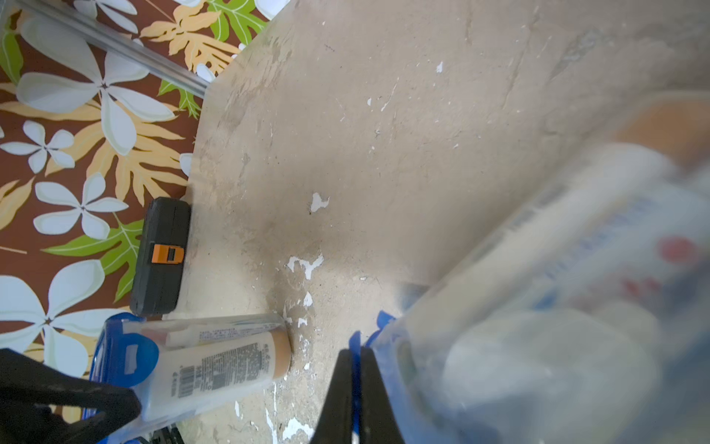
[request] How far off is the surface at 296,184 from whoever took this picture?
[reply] Roughly 31.1 cm
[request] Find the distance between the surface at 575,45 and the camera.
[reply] Roughly 14.2 cm
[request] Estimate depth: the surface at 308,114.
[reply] Roughly 31.9 cm
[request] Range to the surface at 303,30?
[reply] Roughly 36.6 cm
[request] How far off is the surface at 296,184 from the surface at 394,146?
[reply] Roughly 14.3 cm
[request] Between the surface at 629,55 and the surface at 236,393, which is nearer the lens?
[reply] The surface at 629,55
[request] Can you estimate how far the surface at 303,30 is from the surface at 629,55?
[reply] Roughly 37.0 cm
